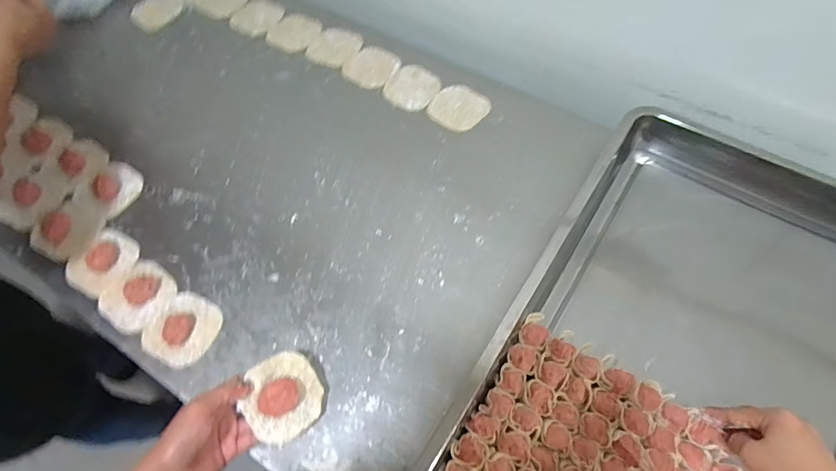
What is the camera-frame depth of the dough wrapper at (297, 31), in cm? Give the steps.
Edges: (278, 49), (310, 17)
True size across the view ≈ 7.6 cm
Apparent size = √((310 − 278)² + (49 − 17)²) = 45 px
Focal length ≈ 460 px
Distance = focal length × true size / apparent size = 460 × 7.6 / 45 = 77.7 cm
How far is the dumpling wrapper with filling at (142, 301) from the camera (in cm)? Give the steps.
Edges: (165, 269), (111, 324)
True size across the view ≈ 9.5 cm
Apparent size = √((165 − 111)² + (324 − 269)²) = 77 px
Distance = focal length × true size / apparent size = 460 × 9.5 / 77 = 56.8 cm
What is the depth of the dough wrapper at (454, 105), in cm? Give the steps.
Edges: (436, 94), (481, 121)
True size across the view ≈ 7.9 cm
Apparent size = √((481 − 436)² + (121 − 94)²) = 52 px
Distance = focal length × true size / apparent size = 460 × 7.9 / 52 = 69.9 cm
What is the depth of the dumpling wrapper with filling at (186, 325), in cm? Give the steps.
Edges: (204, 297), (161, 361)
True size across the view ≈ 9.1 cm
Apparent size = √((204 − 161)² + (361 − 297)²) = 77 px
Distance = focal length × true size / apparent size = 460 × 9.1 / 77 = 54.4 cm
